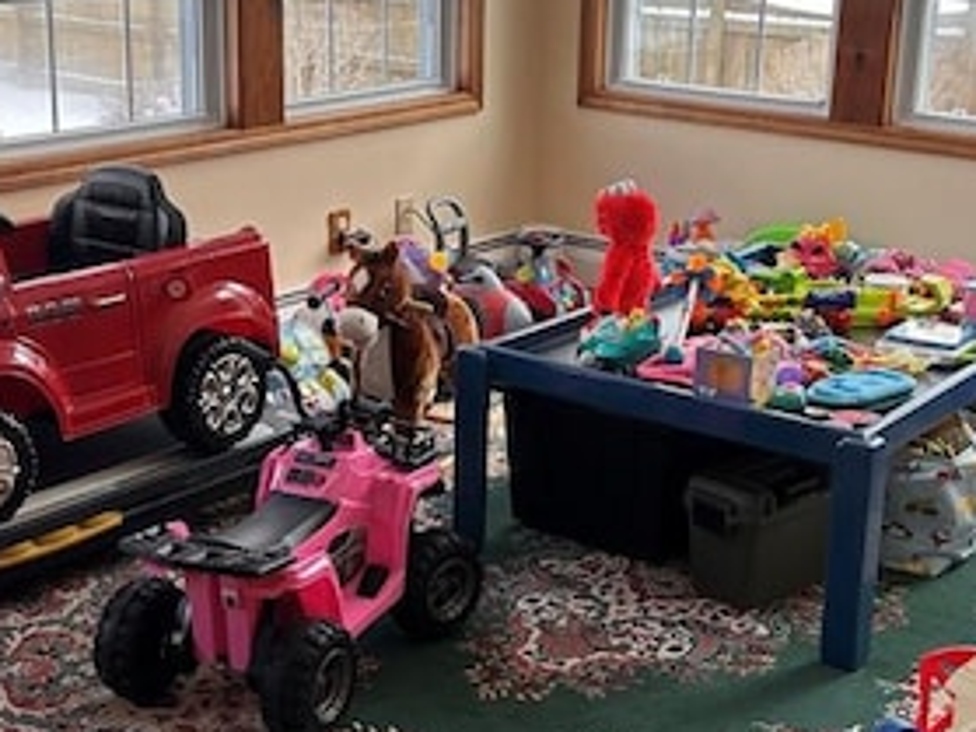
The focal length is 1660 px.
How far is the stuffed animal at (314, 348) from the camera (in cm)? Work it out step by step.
Edges: (295, 300), (330, 411)
True size ≈ 31.1 cm
Size in the image = √((330 - 295)² + (411 - 300)²) = 116 px
Depth = focal length · true size / size in the image = 1660 · 31.1 / 116 = 445.1 cm
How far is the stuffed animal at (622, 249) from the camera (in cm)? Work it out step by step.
Edges: (626, 181), (625, 317)
True size ≈ 30.8 cm
Size in the image = √((626 - 625)² + (317 - 181)²) = 136 px
Depth = focal length · true size / size in the image = 1660 · 30.8 / 136 = 375.9 cm
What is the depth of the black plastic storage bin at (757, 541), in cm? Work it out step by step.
Edges: (757, 457), (757, 608)
True size ≈ 30.6 cm
Size in the image = 608 - 457 = 151 px
Depth = focal length · true size / size in the image = 1660 · 30.6 / 151 = 336.4 cm
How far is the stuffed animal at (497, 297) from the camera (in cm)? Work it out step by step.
Edges: (470, 261), (511, 335)
True size ≈ 23.5 cm
Size in the image = √((511 - 470)² + (335 - 261)²) = 85 px
Depth = focal length · true size / size in the image = 1660 · 23.5 / 85 = 458.9 cm
